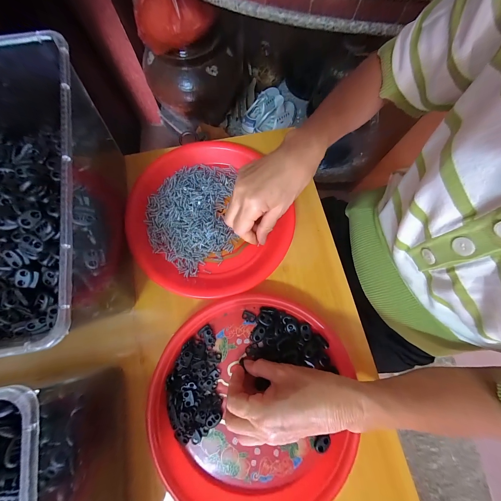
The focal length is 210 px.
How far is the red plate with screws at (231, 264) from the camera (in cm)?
31.0
